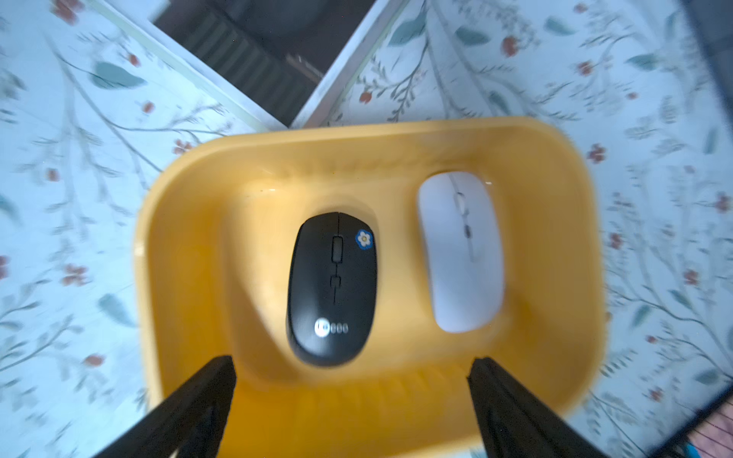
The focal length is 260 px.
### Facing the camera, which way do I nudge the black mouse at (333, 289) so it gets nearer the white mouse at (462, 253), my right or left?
left

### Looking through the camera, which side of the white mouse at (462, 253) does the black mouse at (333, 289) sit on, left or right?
left

